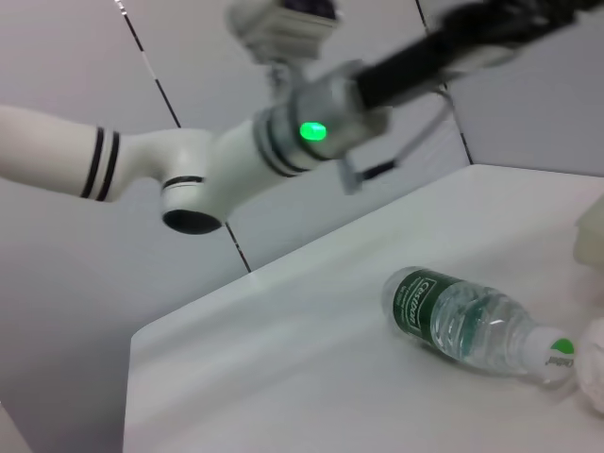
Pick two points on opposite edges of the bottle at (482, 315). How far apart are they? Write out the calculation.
Real span ~ 5.8 cm
Endpoints: (465, 362), (493, 288)
Apparent span = sqrt((493 - 465)**2 + (362 - 288)**2) = 79 px
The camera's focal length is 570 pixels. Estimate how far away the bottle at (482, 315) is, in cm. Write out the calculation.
Depth = focal length * real span / apparent span = 570 * 5.8 / 79 = 41.8 cm
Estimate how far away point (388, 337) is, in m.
0.53
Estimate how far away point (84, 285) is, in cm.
81.1
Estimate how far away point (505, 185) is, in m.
0.78
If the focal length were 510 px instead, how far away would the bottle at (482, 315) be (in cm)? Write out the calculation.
Depth = focal length * real span / apparent span = 510 * 5.8 / 79 = 37.4 cm
